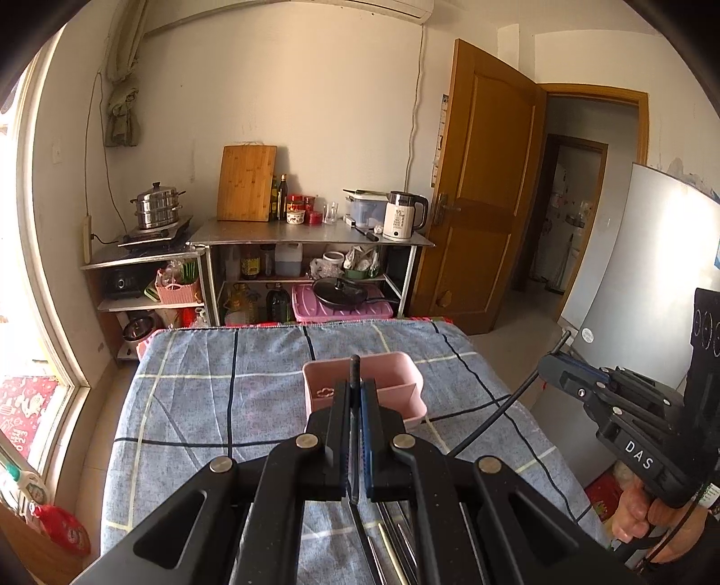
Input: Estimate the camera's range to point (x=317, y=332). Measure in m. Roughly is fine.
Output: It's about 0.64 m away.
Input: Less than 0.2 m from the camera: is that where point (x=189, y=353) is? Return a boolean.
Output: false
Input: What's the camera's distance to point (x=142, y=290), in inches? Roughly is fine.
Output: Approximately 44 in.
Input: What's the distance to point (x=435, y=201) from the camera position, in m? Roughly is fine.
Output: Point (x=435, y=201) sits about 1.37 m away.
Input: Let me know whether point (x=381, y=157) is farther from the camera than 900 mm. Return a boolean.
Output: true
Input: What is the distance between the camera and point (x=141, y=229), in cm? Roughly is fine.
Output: The depth is 101 cm.
